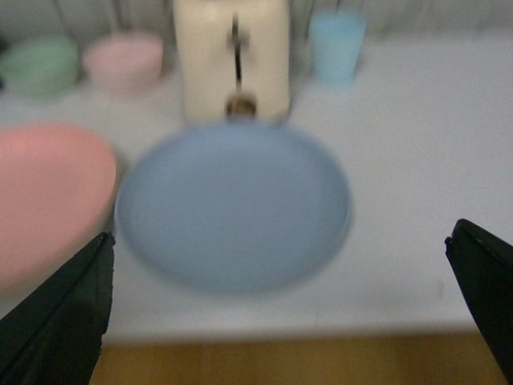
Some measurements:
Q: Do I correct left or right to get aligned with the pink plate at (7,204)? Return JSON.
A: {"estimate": "left"}
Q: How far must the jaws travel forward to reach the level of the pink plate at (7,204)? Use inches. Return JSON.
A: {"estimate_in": 10.6}
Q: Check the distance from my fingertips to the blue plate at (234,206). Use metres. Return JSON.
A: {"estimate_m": 0.320}
